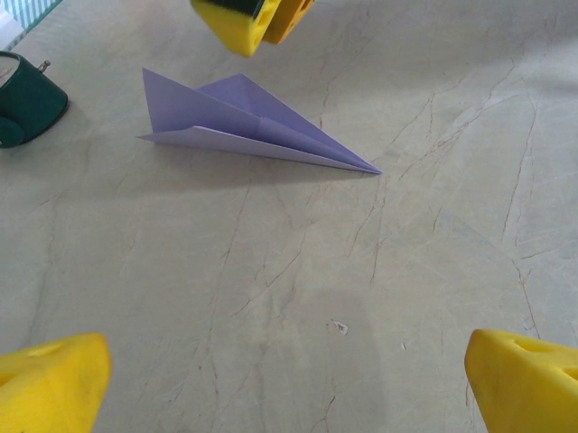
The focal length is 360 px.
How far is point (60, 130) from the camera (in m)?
0.362
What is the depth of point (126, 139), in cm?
33.1
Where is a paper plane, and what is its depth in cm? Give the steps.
Location: (229, 115)
Edge pixels: (257, 155), (266, 90)
Size in pixels = √((266 − 257)² + (155 − 90)²) = 66 px
True size ≈ 5.2 cm
Distance = focal length × true size / size in pixels = 360 × 5.2 / 66 = 28.4 cm
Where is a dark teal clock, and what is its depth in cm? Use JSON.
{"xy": [32, 103], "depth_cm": 34.1}
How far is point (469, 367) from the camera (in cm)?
9.4
